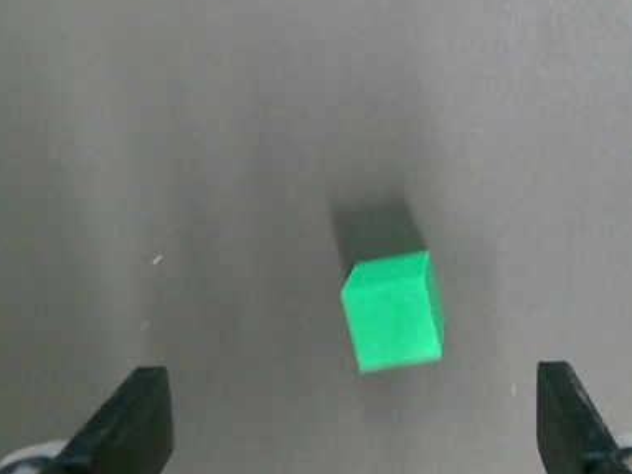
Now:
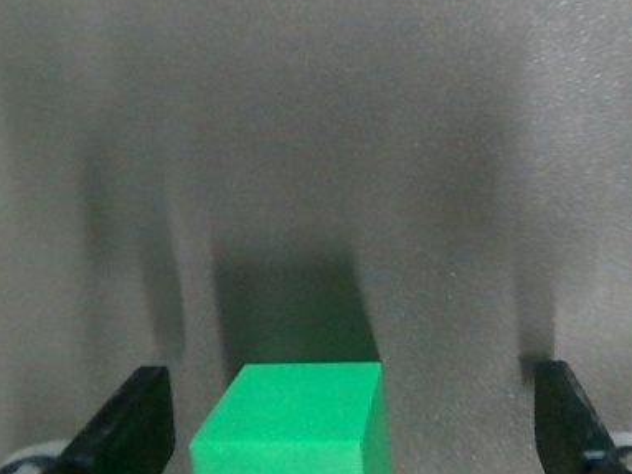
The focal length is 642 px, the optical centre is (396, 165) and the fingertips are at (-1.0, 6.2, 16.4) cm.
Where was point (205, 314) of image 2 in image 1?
[327, 236]
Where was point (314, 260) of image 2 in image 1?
[384, 200]
